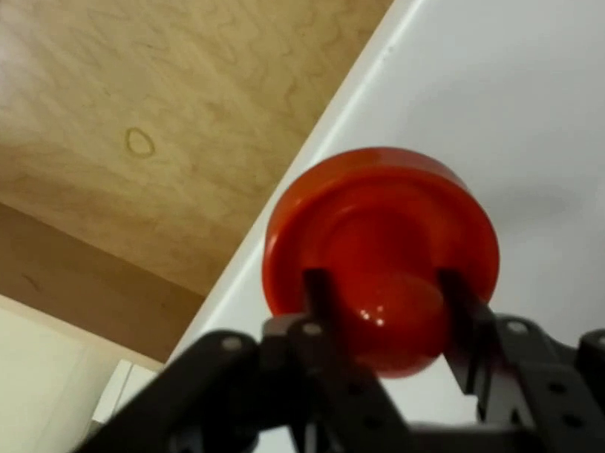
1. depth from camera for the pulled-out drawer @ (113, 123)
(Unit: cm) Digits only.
39.7
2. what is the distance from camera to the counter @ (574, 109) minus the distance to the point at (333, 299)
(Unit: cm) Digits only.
6.4
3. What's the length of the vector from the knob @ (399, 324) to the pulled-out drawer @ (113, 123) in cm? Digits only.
31.6
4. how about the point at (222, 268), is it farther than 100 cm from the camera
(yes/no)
No
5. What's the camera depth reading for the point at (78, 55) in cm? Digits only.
37.2
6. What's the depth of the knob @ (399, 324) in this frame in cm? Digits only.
14.7
